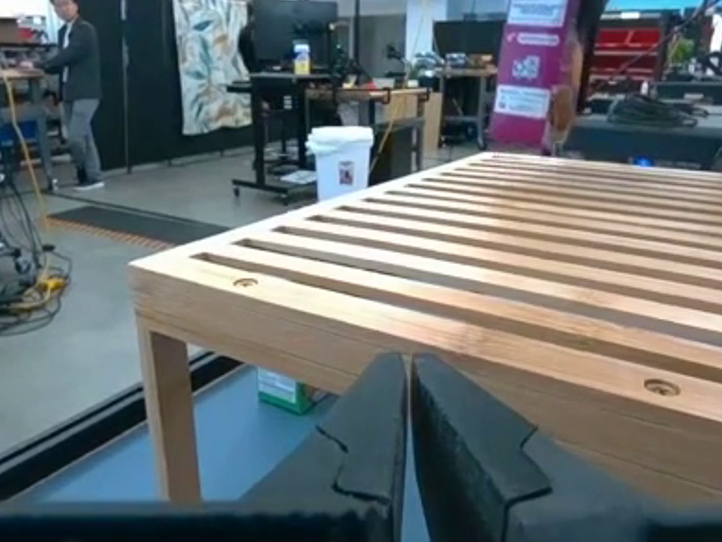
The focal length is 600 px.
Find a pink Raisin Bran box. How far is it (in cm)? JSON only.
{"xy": [542, 47], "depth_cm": 41.3}
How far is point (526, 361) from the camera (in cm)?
16.6
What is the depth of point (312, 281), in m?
0.232
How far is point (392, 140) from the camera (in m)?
4.621
